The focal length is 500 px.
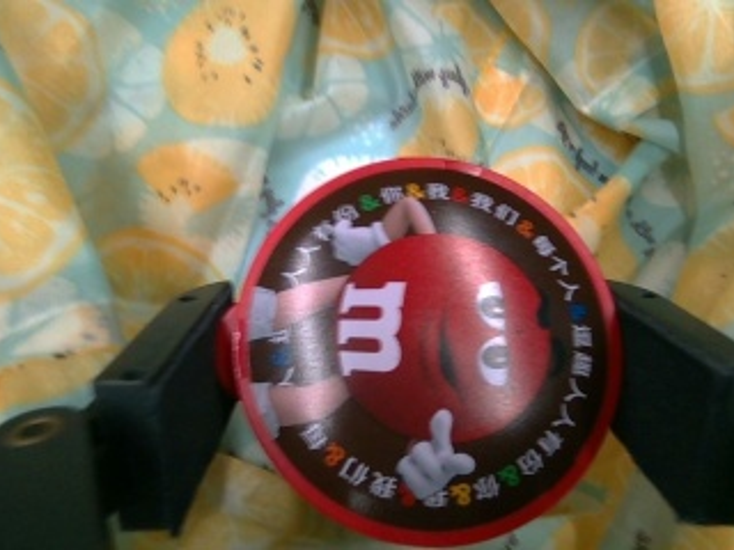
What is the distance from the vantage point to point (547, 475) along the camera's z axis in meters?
0.079

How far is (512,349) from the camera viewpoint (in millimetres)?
82

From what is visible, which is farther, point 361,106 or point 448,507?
point 361,106

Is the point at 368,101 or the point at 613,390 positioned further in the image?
the point at 368,101

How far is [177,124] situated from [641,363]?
13.1cm

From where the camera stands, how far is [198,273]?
14.8cm

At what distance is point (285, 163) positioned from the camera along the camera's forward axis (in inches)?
6.32

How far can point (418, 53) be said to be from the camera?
0.527 ft

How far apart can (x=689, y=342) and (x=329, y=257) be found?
55 millimetres

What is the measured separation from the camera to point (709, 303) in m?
0.121

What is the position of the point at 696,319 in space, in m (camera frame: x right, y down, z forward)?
(0.053, 0.007, 0.079)

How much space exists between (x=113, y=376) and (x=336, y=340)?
0.107 feet

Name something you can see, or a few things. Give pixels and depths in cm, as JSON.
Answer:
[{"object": "red tin", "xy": [430, 344], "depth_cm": 8.1}]

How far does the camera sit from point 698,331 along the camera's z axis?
0.075 meters

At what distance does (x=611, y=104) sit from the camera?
0.513 ft

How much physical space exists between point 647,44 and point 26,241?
0.579 ft

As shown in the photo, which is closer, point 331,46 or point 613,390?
point 613,390

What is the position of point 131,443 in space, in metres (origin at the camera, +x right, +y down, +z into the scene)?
(-0.031, 0.022, 0.065)
